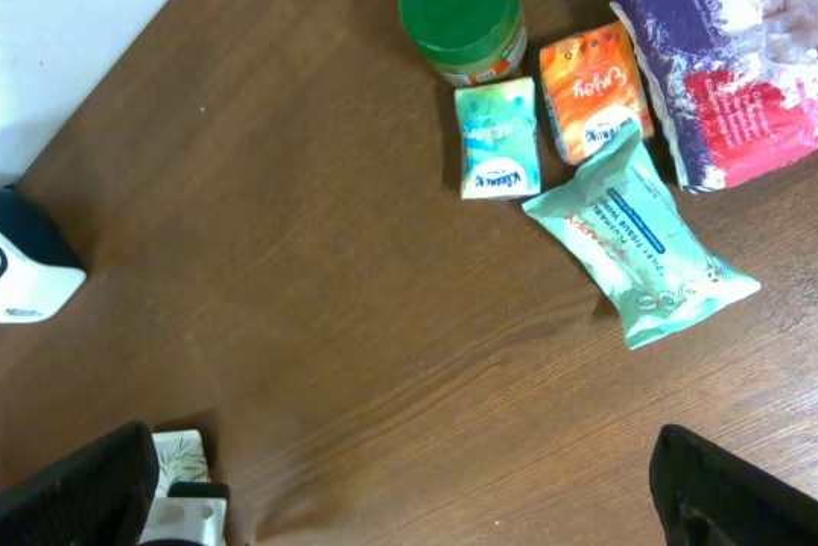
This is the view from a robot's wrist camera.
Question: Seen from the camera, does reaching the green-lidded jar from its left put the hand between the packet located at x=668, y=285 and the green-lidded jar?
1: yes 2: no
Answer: 2

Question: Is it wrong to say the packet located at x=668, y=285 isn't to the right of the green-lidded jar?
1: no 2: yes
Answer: 2

